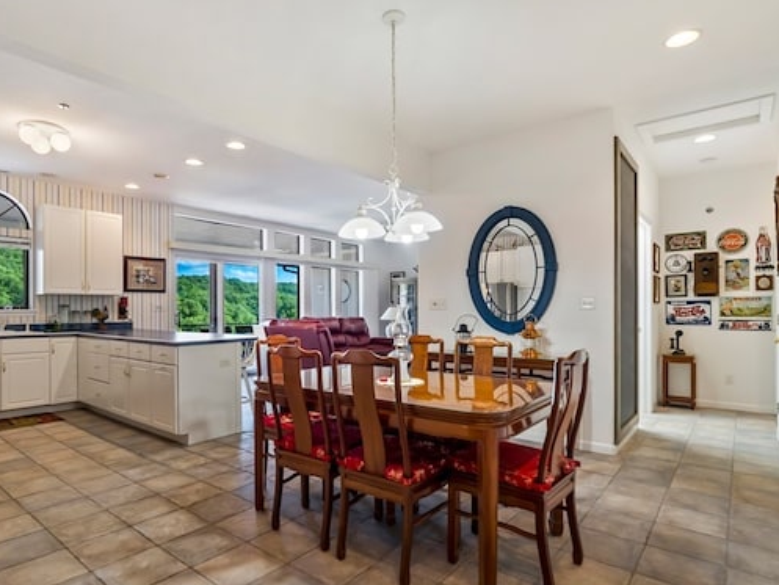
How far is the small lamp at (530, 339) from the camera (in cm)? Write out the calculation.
Edges: (530, 314), (530, 358)
True size: about 37.8 cm
Size in pixels = 358 - 314 = 44 px
Focal length: about 470 px
Depth = focal length * true size / size in pixels = 470 * 37.8 / 44 = 403.8 cm
